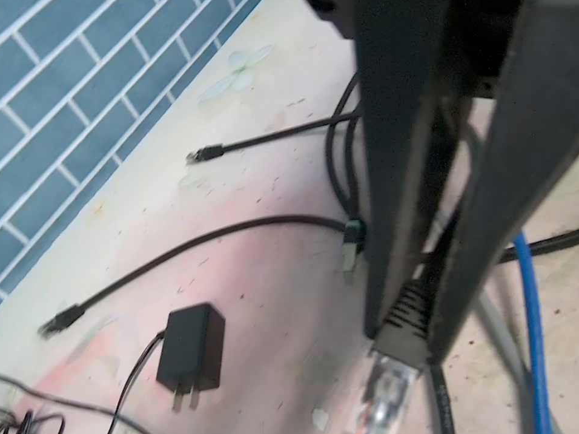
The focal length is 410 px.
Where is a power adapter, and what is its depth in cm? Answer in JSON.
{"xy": [195, 329], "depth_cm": 27.0}
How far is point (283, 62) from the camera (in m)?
0.50
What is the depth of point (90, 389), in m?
0.32
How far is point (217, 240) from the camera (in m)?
0.36
